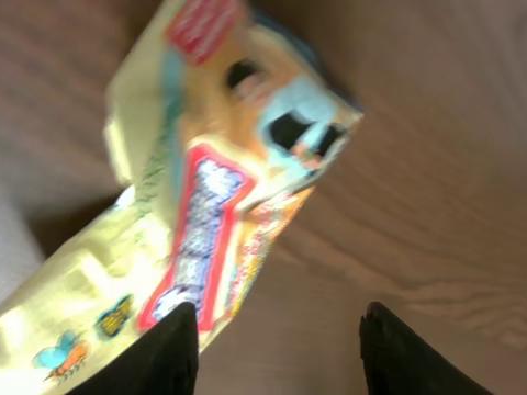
In its own frame, the gripper should go toward the snack bag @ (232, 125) by 0.018 m left and 0.033 m up.
